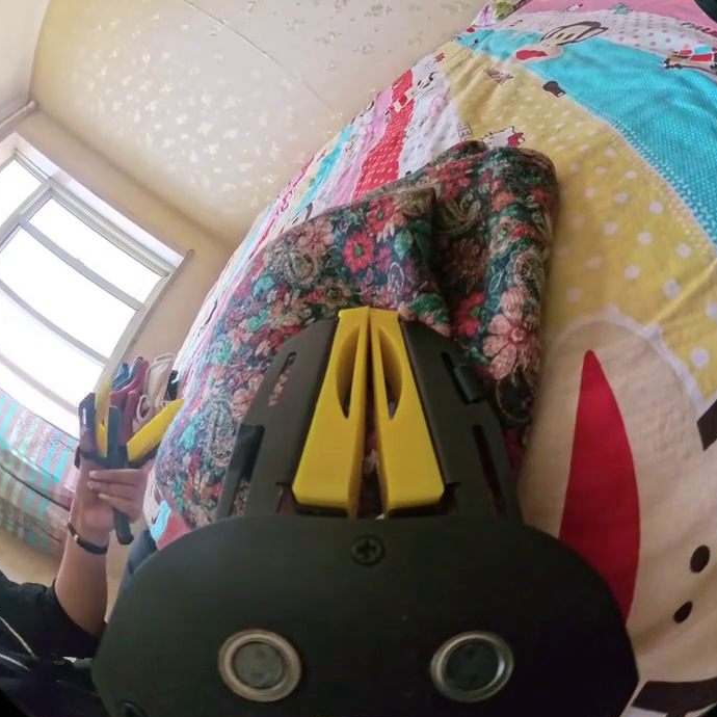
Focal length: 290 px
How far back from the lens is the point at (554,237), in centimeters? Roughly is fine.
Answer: 14
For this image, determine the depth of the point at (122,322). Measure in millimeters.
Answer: 1691
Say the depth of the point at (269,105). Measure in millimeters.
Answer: 1164
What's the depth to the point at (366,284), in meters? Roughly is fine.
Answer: 0.21
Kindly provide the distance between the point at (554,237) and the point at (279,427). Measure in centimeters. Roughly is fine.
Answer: 17
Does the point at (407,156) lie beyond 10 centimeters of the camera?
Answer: yes
